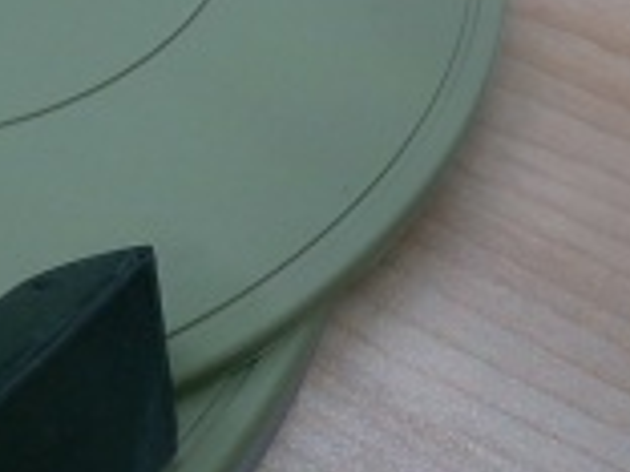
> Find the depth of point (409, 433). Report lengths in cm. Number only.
11.3
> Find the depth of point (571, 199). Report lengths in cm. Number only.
12.8
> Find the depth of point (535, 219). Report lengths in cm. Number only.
12.7
